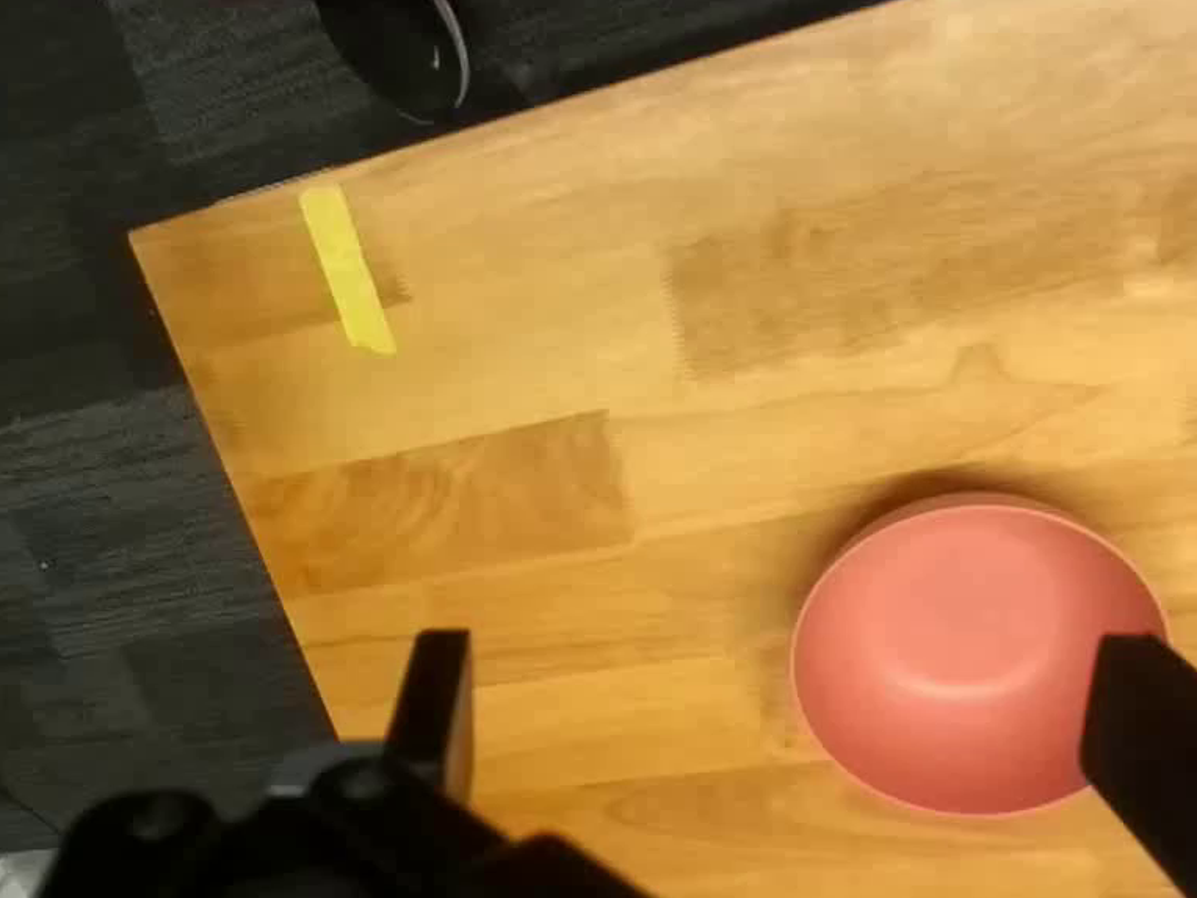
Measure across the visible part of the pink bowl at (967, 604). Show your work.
True span ≈ 16.7 cm
Opposite edges: (890, 798), (1042, 507)
Span in pixels = sqrt((1042 - 890)^2 + (798 - 507)^2) = 328 px
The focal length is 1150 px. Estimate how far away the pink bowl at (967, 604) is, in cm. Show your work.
Distance from the camera = focal length * true span / span in pixels = 1150 * 16.7 / 328 = 58.6 cm
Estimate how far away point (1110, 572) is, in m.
0.547
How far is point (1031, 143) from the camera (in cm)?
49.8
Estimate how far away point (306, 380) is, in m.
0.629
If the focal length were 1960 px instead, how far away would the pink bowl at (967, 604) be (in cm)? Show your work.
Distance from the camera = focal length * true span / span in pixels = 1960 * 16.7 / 328 = 99.8 cm
